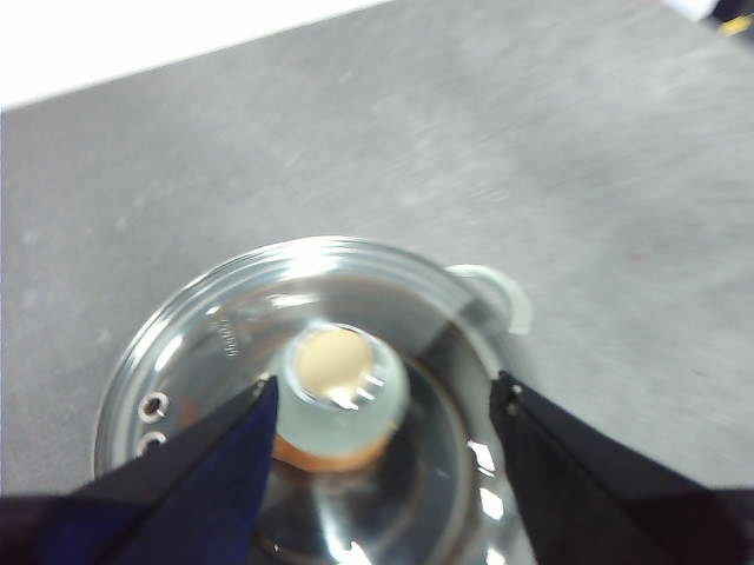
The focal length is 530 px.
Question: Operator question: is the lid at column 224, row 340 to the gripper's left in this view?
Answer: Yep.

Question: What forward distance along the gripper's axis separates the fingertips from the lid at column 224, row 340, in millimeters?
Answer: 189mm.

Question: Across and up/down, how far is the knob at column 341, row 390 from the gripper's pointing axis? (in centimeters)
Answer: Left by 2.0cm; down by 5.8cm.

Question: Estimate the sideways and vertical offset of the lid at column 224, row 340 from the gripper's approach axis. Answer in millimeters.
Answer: Left by 102mm; down by 81mm.

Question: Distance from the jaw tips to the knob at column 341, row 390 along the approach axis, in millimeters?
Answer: 94mm.

